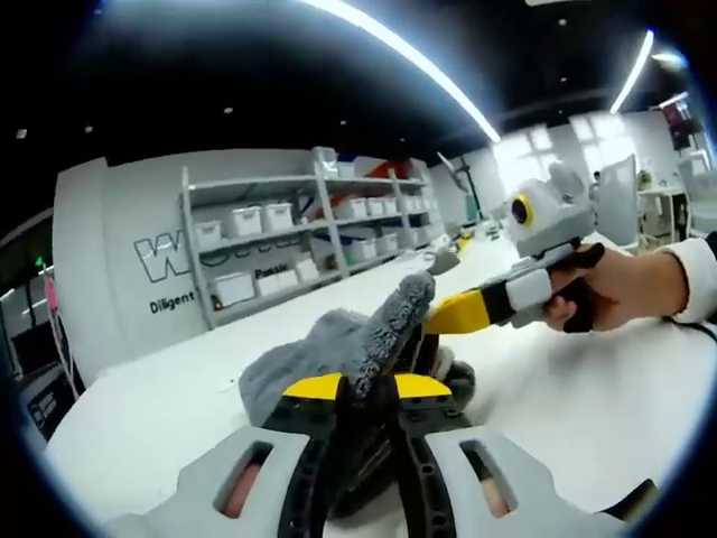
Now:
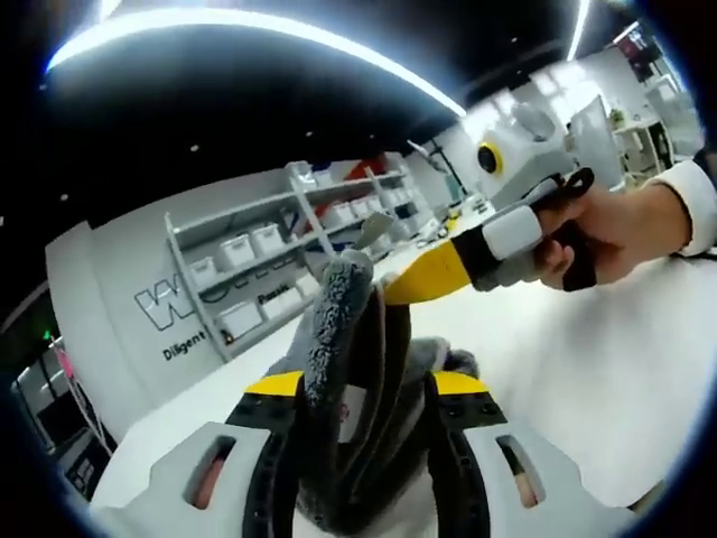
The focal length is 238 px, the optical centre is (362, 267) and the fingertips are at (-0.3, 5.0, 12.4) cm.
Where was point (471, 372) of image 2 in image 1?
[470, 385]
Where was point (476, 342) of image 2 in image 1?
[474, 356]
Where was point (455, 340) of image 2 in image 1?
[458, 352]
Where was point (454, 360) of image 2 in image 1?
[456, 371]
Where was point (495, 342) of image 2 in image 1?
[488, 358]
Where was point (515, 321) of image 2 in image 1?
[512, 344]
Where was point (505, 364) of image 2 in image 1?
[492, 378]
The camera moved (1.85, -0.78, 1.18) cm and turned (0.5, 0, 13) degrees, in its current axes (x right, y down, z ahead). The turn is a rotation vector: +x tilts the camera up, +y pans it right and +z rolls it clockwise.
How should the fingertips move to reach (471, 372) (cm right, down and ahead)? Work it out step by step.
Same point in image 1: (470, 385)
Lens distortion: too large to triangulate
Estimated depth ≈ 15.7 cm
Right of the camera ≈ 8.3 cm
Down from the camera ≈ 8.1 cm
From the fingertips = (right, down, depth) - fingertips = (8.3, 8.1, 15.7) - (-0.3, 5.0, 12.4) = (8.6, 3.1, 3.3) cm
Between the fingers? no
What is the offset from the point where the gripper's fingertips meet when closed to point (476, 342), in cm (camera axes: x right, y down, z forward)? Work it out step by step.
Same point in image 1: (474, 356)
Lens distortion: too large to triangulate
Estimated depth ≈ 21.1 cm
Right of the camera ≈ 11.4 cm
Down from the camera ≈ 7.5 cm
From the fingertips = (right, down, depth) - fingertips = (11.4, 7.5, 21.1) - (-0.3, 5.0, 12.4) = (11.7, 2.5, 8.7) cm
Between the fingers? no
